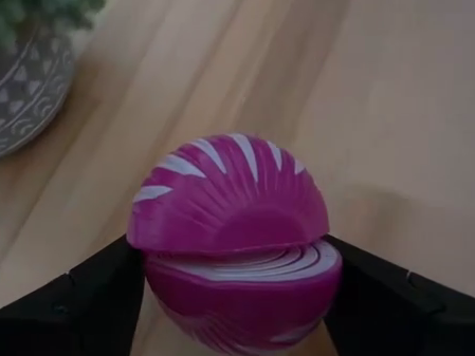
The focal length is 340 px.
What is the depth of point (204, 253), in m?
0.079
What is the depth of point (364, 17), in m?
0.150
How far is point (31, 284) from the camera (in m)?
0.130
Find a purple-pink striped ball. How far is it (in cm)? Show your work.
Location: (229, 233)
Edges: (188, 142), (286, 347)
Size in pixels = √((286 − 188)² + (347 − 142)²) = 227 px
Physical size ≈ 5.7 cm
Distance from the camera = focal length × physical size ÷ size in pixels = 340 × 5.7 ÷ 227 = 8.5 cm
